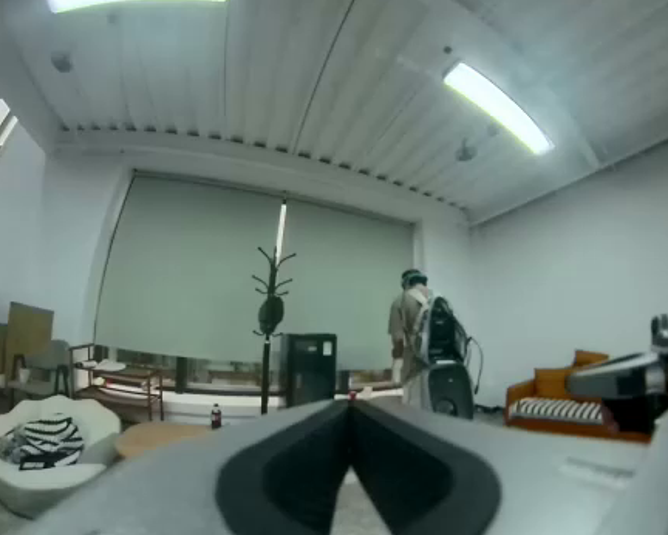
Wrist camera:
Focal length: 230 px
what is distance between the point at [249, 342] and the point at [272, 381]
In m, please. Number only.
Answer: 0.44
Estimate how far from the lens the point at [424, 231] is. In m, please. Number only.
Answer: 2.80
How far back from the lens is the point at [460, 317]? In m, please. Number only.
Answer: 2.71
Estimate the camera's range to the point at [226, 280]. In m, please. Number only.
Answer: 2.05
Estimate the distance that separates the point at [226, 280] and the point at [424, 231]. In m, please. Number only.
Answer: 2.33
What's the camera depth reading for the point at [246, 269]? In m, please. Number only.
Answer: 2.14
How far off is the point at [249, 328] from whoever took this picture? In m, please. Number only.
Answer: 2.03
